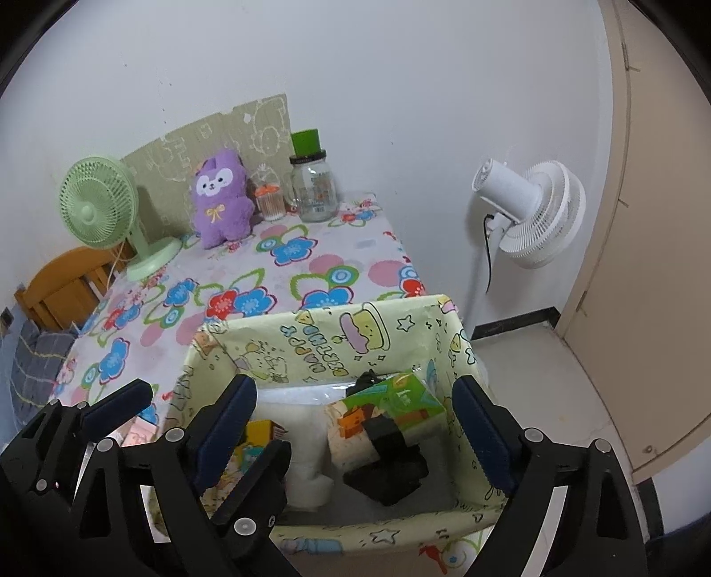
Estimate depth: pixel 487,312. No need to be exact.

Looks like 102 centimetres.

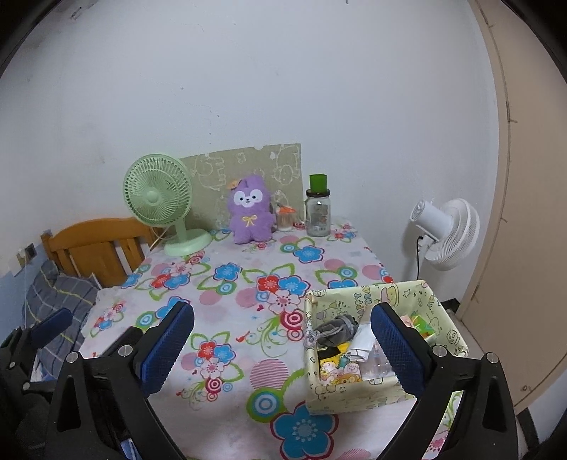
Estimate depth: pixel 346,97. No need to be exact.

Looks like 60 centimetres.

